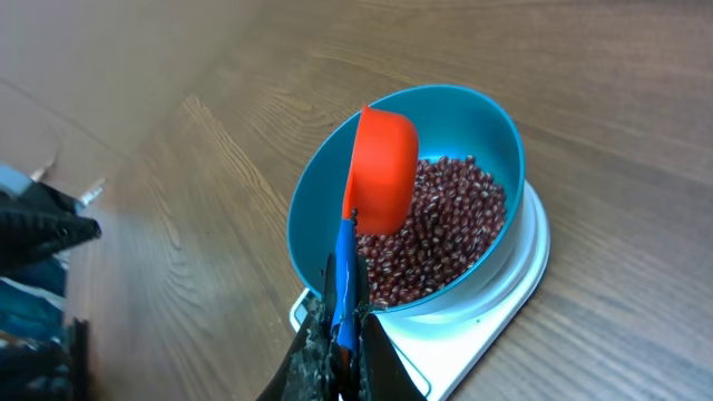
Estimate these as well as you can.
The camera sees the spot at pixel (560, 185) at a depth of 11.1 inches.
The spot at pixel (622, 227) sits 9.6 inches from the camera.
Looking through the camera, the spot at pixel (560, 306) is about 9.5 inches away.
